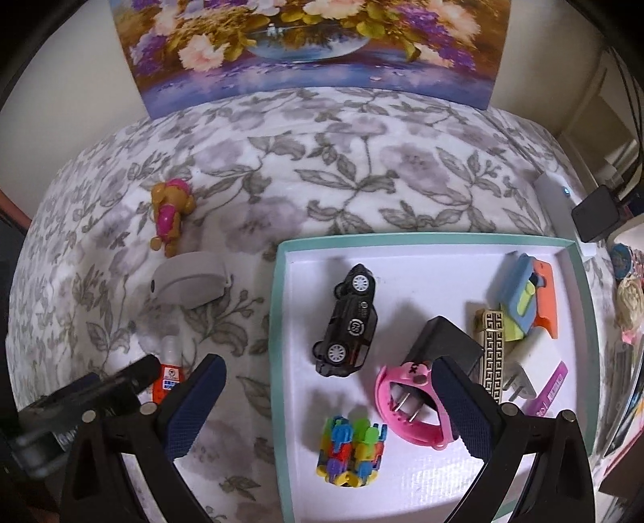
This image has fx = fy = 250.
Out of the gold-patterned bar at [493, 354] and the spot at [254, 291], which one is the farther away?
spot at [254, 291]
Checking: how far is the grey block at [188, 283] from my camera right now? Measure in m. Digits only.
0.154
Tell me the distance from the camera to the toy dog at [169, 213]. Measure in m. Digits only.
0.181
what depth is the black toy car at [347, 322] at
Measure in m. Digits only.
0.144
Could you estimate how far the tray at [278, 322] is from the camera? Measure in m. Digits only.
0.154
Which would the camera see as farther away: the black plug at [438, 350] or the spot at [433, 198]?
spot at [433, 198]
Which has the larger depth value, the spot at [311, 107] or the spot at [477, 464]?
spot at [311, 107]
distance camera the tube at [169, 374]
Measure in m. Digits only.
0.150
